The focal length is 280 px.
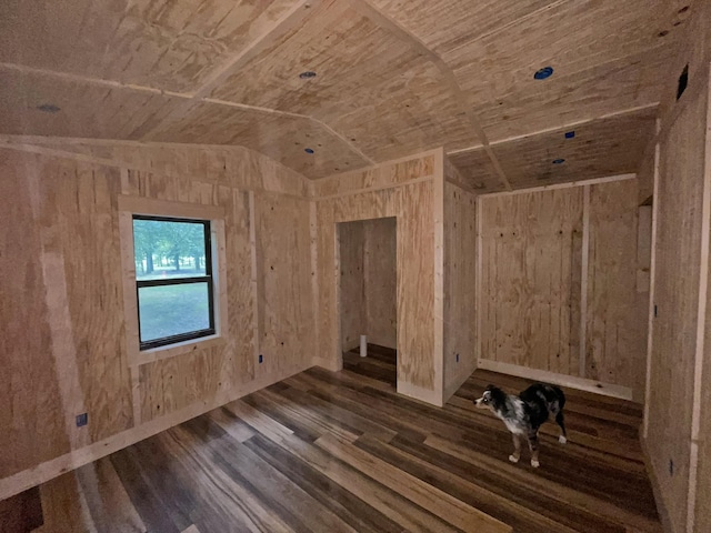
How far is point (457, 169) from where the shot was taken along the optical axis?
3242 millimetres

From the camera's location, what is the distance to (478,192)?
12.6 ft

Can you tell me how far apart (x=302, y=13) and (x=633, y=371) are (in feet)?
14.4

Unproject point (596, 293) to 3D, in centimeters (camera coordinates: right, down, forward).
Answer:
(282, 32, 323)

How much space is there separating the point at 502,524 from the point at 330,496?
3.57 ft

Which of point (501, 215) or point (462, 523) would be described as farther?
point (501, 215)

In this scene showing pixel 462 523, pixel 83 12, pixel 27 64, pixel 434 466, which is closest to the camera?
pixel 83 12

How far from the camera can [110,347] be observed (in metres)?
2.38

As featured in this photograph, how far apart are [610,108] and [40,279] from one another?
4.51 m

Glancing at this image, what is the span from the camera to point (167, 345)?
2.77 meters

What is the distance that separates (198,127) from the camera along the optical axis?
2492 mm

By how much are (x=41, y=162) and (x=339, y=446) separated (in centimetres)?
325

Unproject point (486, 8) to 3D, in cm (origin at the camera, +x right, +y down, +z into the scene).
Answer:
(66, -131, 140)

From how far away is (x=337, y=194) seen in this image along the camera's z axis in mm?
3717

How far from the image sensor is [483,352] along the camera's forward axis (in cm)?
398

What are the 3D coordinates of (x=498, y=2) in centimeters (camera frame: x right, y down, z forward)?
(71, -132, 138)

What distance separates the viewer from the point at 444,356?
303 centimetres

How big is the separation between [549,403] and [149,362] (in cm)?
354

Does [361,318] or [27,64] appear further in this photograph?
[361,318]

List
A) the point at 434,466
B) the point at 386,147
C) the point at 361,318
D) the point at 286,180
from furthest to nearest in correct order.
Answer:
the point at 361,318 > the point at 286,180 > the point at 386,147 > the point at 434,466

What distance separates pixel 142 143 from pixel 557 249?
4.67 m

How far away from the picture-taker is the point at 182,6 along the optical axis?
124 centimetres
